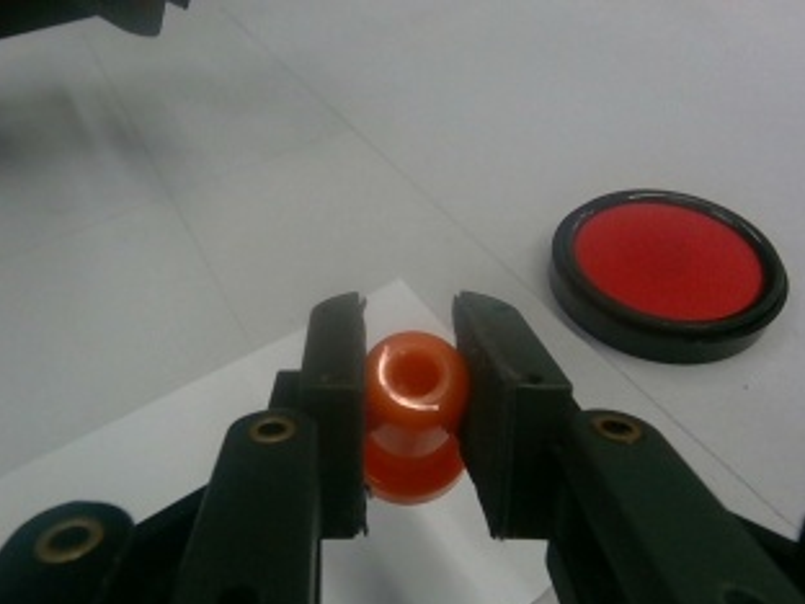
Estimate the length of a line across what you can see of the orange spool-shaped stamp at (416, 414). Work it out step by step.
True size ≈ 2.8 cm
Edge pixels: (414, 502), (419, 334)
Apparent size = √((419 - 414)² + (502 - 334)²) = 168 px
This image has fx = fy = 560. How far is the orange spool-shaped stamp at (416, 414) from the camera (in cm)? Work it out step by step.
Distance = focal length · true size / apparent size = 560 · 2.8 / 168 = 9.3 cm
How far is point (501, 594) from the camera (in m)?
0.130
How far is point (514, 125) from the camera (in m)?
0.261
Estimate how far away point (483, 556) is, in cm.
13.7
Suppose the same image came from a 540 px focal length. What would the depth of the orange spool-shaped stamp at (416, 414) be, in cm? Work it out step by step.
Distance = focal length · true size / apparent size = 540 · 2.8 / 168 = 9.0 cm
